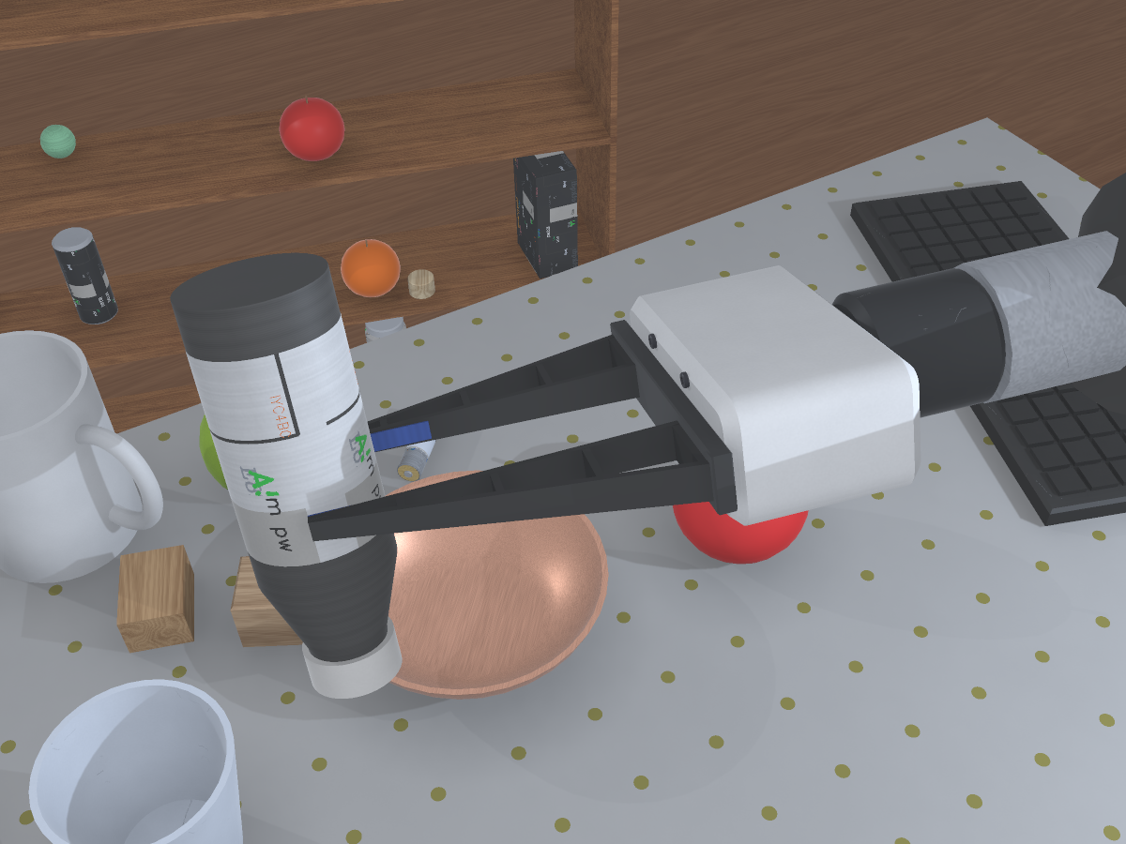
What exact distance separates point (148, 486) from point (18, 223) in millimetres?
1024

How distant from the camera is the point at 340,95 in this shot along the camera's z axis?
2.629m

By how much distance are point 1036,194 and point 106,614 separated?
0.697 m

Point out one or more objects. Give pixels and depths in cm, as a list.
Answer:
- bowl (493, 601): 64.3 cm
- bottle (295, 456): 34.3 cm

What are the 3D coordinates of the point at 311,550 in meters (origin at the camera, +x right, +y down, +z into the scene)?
(-0.073, 0.037, 0.356)

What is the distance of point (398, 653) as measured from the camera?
0.398 m

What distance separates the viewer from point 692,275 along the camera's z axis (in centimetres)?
84.3

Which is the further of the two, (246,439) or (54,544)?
(54,544)

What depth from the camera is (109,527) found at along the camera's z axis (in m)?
0.661

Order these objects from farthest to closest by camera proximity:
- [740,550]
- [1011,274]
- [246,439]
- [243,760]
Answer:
[740,550] → [243,760] → [1011,274] → [246,439]

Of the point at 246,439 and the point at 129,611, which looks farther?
the point at 129,611

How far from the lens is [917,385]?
0.346 metres

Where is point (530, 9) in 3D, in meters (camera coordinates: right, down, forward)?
(-0.076, -0.973, 2.894)

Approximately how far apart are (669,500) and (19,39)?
1.264 metres

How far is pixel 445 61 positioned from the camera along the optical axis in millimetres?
2725

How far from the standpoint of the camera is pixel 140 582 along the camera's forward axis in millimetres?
630

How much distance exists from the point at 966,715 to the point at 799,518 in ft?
0.407

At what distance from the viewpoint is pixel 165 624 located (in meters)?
0.619
